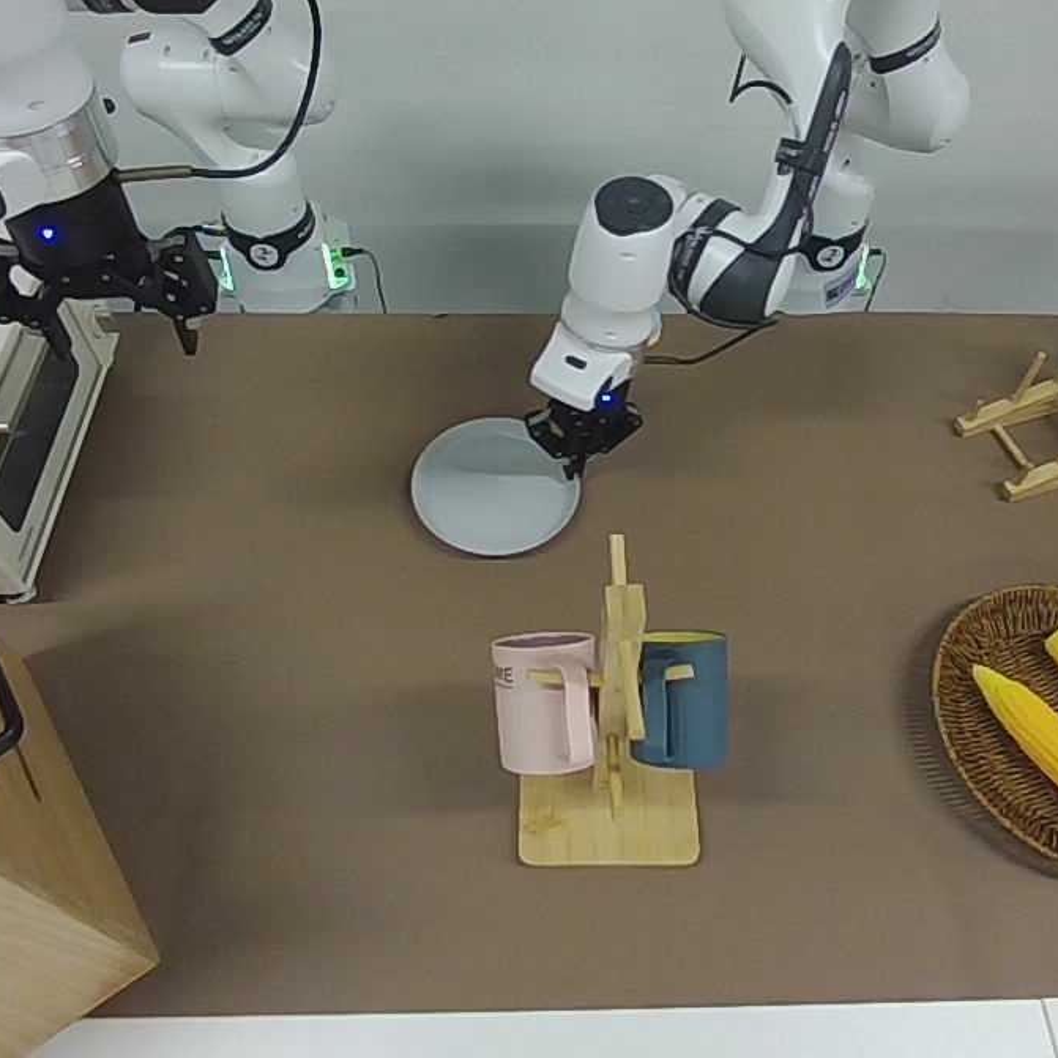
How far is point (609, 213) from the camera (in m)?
0.817
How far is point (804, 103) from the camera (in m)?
0.838
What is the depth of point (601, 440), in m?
1.056
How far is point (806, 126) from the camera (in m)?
0.842
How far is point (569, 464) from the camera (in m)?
1.071
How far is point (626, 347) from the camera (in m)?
0.901
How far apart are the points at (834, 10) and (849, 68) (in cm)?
4.9
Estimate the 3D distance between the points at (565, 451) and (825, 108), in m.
0.426
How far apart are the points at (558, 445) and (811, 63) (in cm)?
44.3
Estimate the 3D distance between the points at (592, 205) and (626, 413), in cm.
26.5
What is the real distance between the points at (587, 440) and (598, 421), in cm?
3.3
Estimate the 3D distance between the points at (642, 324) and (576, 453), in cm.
20.4
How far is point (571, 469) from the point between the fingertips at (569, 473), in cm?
2.5
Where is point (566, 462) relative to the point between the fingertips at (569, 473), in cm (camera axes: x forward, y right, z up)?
-2.7, -0.4, 1.2
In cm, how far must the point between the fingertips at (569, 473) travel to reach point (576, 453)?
4.9
